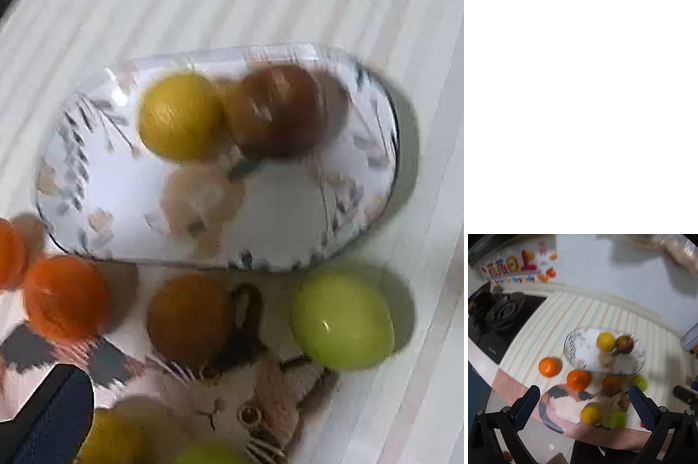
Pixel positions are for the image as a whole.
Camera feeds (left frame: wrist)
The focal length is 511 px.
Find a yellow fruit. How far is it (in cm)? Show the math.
Position in the image: (180, 115)
Edge pixels: (175, 73), (186, 163)
Size in pixels = √((186 − 175)² + (163 − 73)²) = 91 px
Actual size ≈ 6.0 cm
Distance from the camera = focal length × actual size ÷ size in pixels = 511 × 6.0 ÷ 91 = 33.7 cm
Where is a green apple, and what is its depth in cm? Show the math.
Position in the image: (343, 319)
Edge pixels: (328, 269), (354, 371)
Size in pixels = √((354 − 328)² + (371 − 269)²) = 105 px
Actual size ≈ 5.8 cm
Distance from the camera = focal length × actual size ÷ size in pixels = 511 × 5.8 ÷ 105 = 28.2 cm
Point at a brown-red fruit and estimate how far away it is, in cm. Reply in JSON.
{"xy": [277, 109], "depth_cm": 29.9}
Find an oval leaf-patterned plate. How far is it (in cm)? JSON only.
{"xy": [294, 212], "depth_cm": 33.0}
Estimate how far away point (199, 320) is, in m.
0.285
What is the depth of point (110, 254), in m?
0.336
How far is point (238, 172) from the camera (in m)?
0.351
